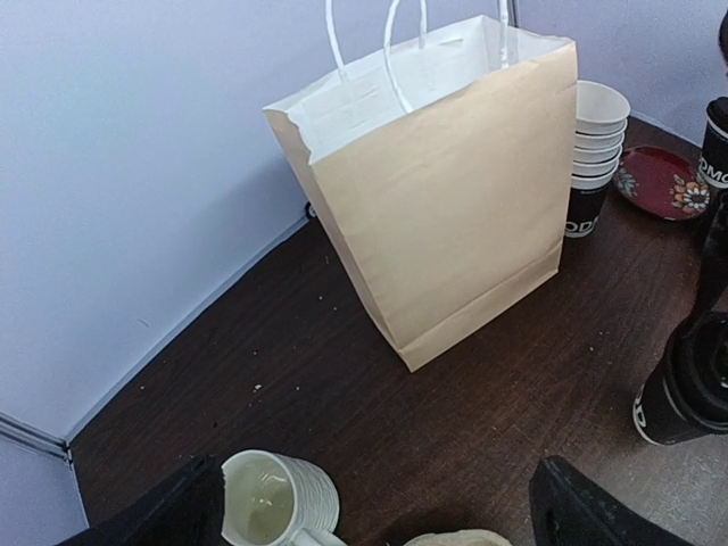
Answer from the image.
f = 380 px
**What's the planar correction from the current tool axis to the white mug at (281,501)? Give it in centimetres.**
9.7 centimetres to the left; 25.3 centimetres down.

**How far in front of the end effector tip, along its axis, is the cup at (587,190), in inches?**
Roughly 12.0 inches.

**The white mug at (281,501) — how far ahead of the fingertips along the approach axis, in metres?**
Roughly 0.154 metres.

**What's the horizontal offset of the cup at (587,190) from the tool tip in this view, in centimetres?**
22.3 centimetres to the right.

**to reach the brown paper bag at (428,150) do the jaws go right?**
Yes.

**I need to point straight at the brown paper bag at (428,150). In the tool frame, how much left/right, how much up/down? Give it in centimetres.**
2.9 centimetres to the right; 7.0 centimetres up.

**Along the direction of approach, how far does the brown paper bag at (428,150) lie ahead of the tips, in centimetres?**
Roughly 16.5 centimetres.

